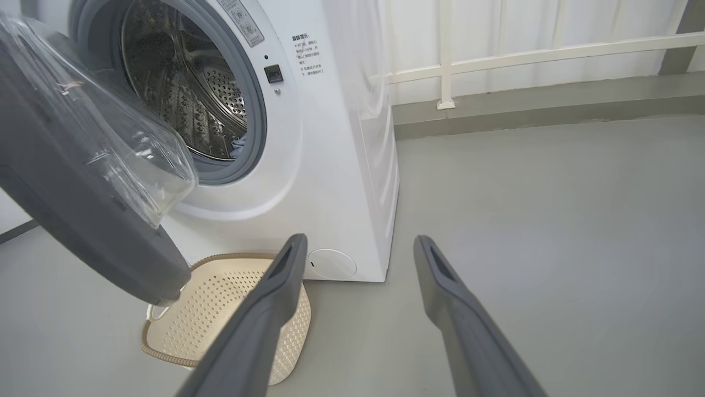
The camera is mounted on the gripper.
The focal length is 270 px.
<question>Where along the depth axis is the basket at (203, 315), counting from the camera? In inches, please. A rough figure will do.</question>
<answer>24</answer>
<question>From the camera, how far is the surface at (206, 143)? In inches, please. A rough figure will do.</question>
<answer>28</answer>
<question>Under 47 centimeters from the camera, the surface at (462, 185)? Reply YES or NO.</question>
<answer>NO</answer>
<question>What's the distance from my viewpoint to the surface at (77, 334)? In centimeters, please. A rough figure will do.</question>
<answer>71</answer>
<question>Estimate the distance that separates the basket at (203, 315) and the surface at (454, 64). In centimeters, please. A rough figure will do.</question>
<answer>124</answer>
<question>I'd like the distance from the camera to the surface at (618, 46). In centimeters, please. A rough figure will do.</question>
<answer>91</answer>
